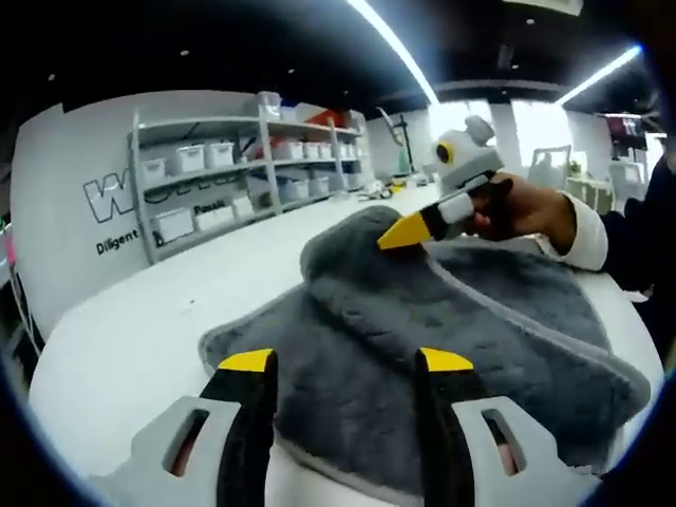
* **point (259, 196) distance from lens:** 3.0 metres
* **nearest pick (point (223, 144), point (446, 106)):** point (223, 144)
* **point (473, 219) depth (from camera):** 0.2 metres
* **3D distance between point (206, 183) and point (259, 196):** 0.8 metres
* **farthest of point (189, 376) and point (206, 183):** point (206, 183)
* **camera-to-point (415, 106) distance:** 4.8 metres
